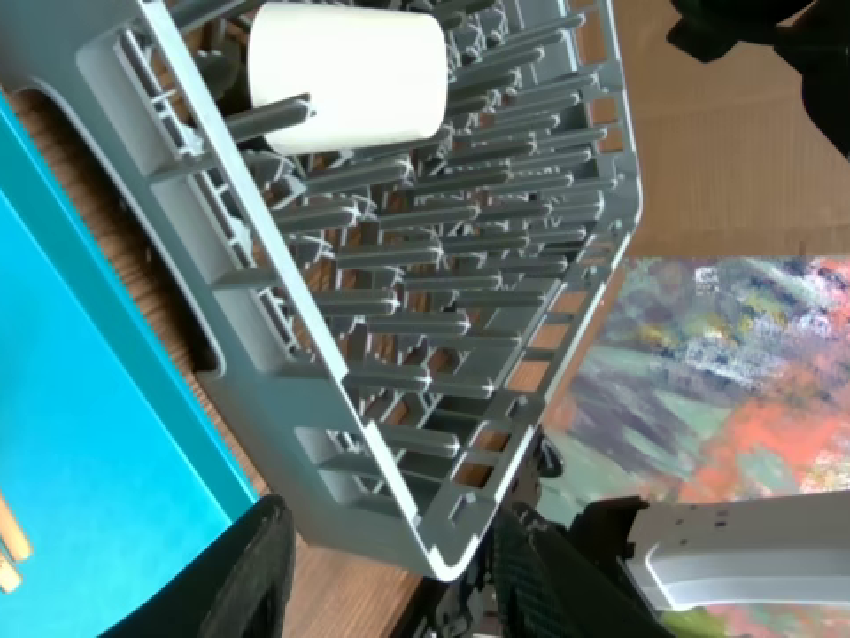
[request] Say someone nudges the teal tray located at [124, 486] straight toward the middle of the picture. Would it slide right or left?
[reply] Right
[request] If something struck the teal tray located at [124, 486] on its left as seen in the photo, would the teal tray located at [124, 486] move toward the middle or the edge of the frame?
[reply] The middle
